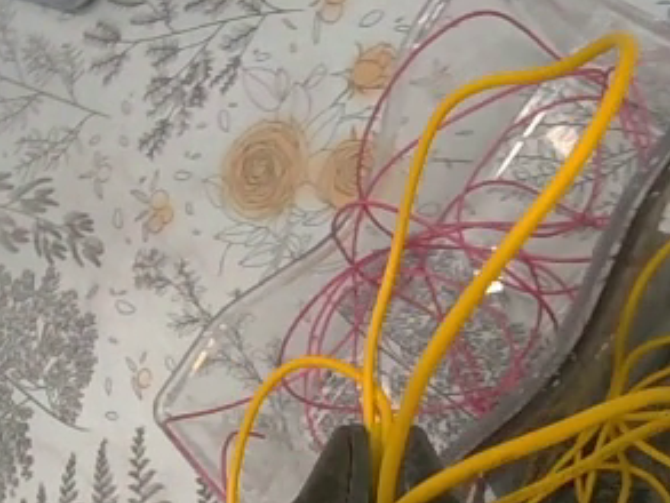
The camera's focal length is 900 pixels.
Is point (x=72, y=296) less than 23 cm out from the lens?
No
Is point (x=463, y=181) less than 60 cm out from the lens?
Yes
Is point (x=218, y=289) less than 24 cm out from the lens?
No
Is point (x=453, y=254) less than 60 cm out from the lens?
Yes
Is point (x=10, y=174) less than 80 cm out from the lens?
Yes
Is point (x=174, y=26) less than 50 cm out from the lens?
Yes
